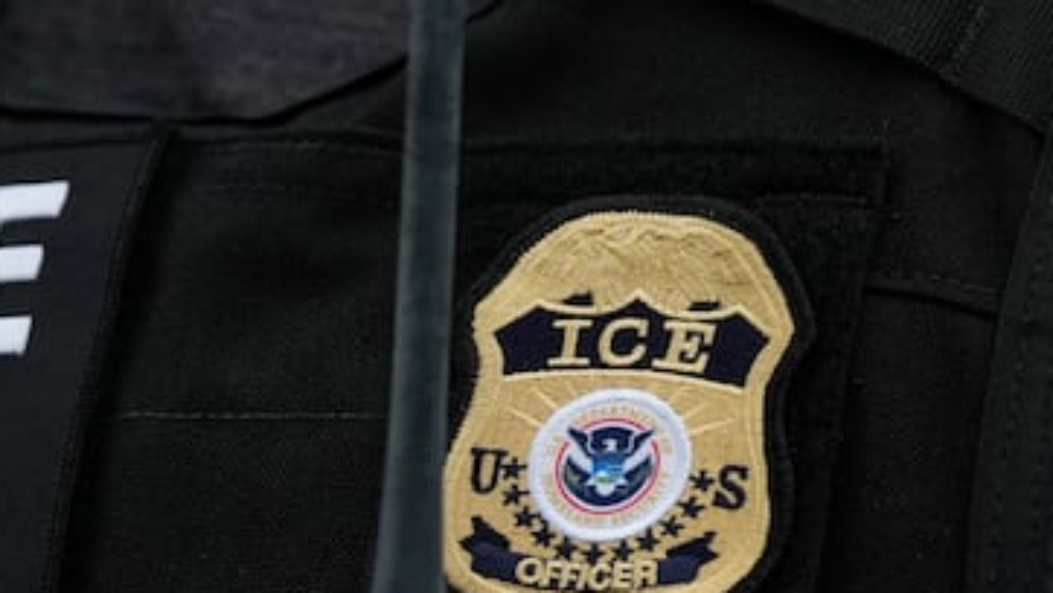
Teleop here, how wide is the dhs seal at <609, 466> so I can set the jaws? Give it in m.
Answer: 0.032
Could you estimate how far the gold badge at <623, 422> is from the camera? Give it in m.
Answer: 1.138
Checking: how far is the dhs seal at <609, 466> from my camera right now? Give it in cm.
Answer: 113.6
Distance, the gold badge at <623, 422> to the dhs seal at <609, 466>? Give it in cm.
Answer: 0.9
